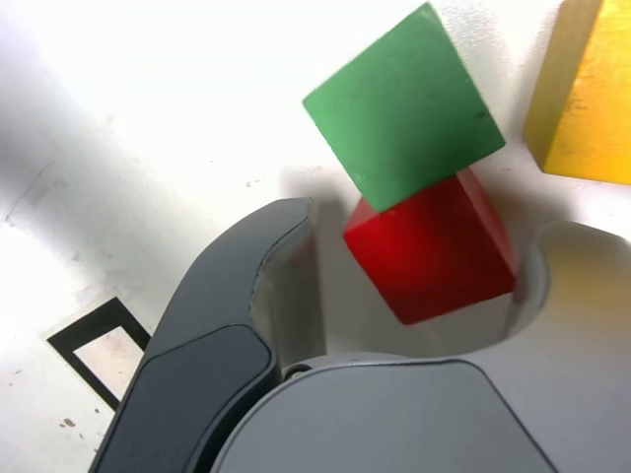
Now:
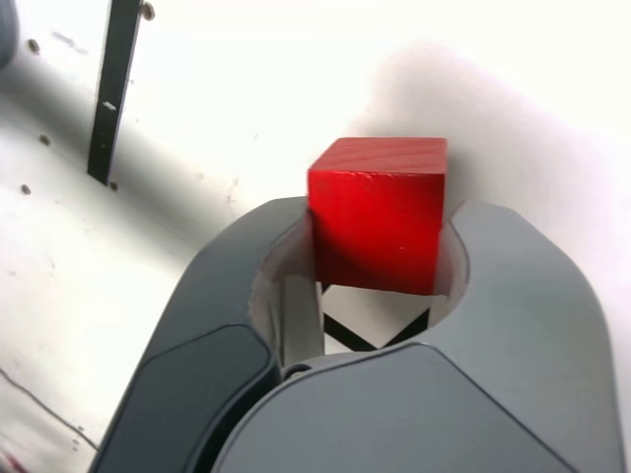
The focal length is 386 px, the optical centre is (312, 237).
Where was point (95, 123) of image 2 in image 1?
out of view
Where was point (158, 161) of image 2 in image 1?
out of view
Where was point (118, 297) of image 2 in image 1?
out of view
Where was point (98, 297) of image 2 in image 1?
out of view
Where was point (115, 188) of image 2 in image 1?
out of view
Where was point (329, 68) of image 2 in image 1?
[103, 168]
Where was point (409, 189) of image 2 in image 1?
moved
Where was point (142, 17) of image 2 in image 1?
out of view
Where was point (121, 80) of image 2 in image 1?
out of view
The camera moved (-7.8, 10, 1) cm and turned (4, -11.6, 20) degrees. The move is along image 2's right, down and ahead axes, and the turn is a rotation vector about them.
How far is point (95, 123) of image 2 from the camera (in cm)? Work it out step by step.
Same point in image 1: out of view, so can't triangulate
Estimated depth: about 27.4 cm
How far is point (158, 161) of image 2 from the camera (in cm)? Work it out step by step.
Same point in image 1: out of view, so can't triangulate
Estimated depth: about 27.3 cm
